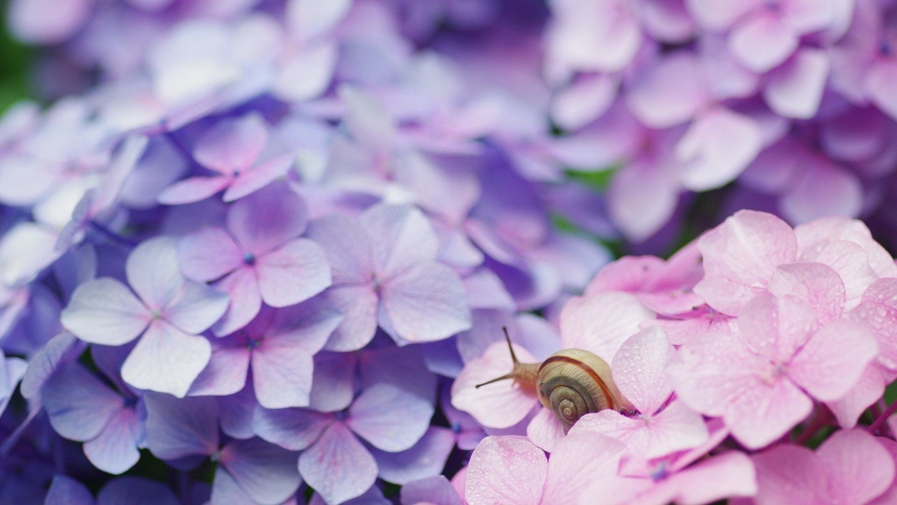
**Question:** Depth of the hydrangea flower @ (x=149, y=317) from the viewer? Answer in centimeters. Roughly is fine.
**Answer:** roughly 24 centimeters

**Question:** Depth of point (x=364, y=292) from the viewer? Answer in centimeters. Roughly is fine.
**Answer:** roughly 24 centimeters

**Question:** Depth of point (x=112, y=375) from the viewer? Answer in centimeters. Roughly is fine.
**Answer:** roughly 24 centimeters

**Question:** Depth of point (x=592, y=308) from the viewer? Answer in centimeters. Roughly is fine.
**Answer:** roughly 23 centimeters

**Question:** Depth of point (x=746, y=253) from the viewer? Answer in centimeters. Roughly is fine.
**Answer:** roughly 21 centimeters

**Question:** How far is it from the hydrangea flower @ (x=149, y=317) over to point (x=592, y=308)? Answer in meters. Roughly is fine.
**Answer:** roughly 0.08 meters

